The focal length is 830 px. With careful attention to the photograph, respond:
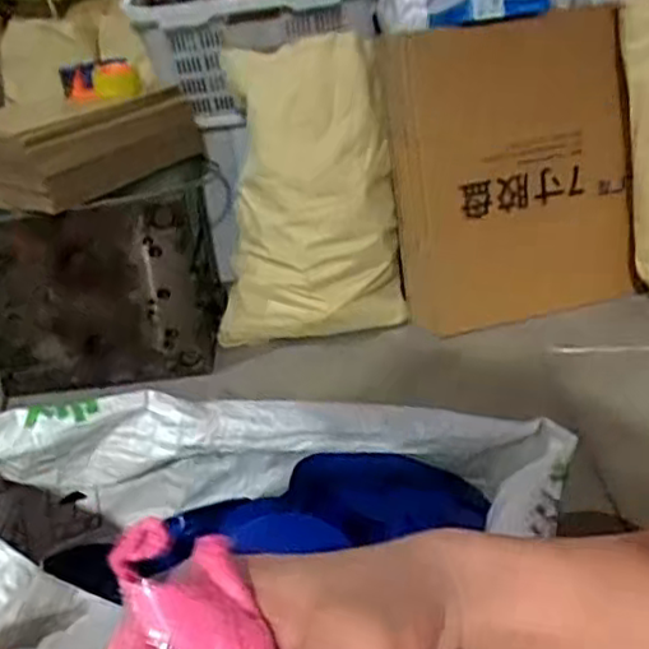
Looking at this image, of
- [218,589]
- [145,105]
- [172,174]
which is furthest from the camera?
[172,174]

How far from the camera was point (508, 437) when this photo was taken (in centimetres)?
112.2

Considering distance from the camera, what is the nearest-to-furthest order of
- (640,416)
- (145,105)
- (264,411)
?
(264,411)
(640,416)
(145,105)

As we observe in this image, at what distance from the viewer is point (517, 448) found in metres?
1.15

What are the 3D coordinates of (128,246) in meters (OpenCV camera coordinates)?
(-0.405, -0.160, 1.698)

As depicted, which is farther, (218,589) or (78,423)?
(78,423)

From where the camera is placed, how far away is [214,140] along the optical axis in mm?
2074

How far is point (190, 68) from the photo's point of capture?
200.6 cm

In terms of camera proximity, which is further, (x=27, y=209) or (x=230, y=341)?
(x=230, y=341)

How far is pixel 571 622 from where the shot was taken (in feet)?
1.01

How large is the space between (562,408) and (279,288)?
0.65 meters

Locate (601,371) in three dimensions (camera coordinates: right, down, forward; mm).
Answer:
(568, 97, 1715)

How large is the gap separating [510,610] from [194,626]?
132 mm

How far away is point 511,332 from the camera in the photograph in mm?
1763

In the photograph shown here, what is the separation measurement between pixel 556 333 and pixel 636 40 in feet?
1.97

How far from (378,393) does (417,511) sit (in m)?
0.77

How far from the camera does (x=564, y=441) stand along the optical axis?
3.624ft

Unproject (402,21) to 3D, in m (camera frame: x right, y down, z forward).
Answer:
(0.186, -0.724, 1.973)

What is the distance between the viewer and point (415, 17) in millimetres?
1952

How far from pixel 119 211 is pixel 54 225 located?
174mm

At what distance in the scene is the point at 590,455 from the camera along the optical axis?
54.08 inches

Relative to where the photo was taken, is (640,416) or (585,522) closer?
(585,522)

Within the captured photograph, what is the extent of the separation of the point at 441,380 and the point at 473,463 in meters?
0.58
